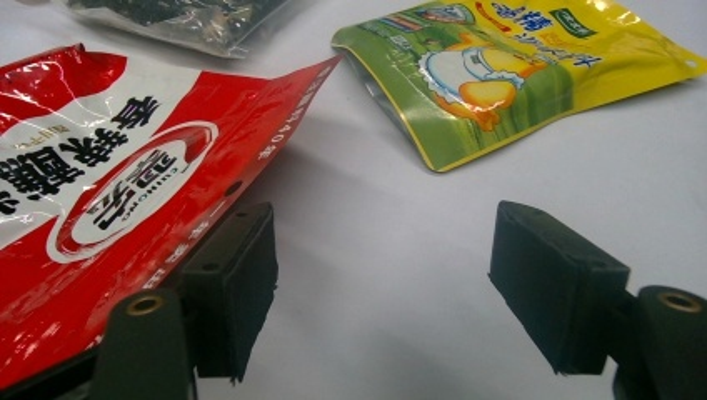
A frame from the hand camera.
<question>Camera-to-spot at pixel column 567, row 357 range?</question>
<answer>7.1cm from the camera.</answer>
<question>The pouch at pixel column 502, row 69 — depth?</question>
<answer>Its depth is about 19.6cm.</answer>
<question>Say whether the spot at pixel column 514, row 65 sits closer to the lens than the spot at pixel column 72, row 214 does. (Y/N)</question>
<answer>N</answer>
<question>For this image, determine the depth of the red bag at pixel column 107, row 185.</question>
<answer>Looks like 17.8cm.</answer>
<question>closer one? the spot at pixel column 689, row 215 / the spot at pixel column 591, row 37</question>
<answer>The spot at pixel column 689, row 215 is closer.</answer>
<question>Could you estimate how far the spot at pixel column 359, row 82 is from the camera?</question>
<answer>Estimated at 23.3cm.</answer>
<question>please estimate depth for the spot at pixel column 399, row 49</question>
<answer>About 21.1cm.</answer>
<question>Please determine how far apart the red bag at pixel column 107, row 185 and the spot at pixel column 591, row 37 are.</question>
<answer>They're about 29.9cm apart.</answer>
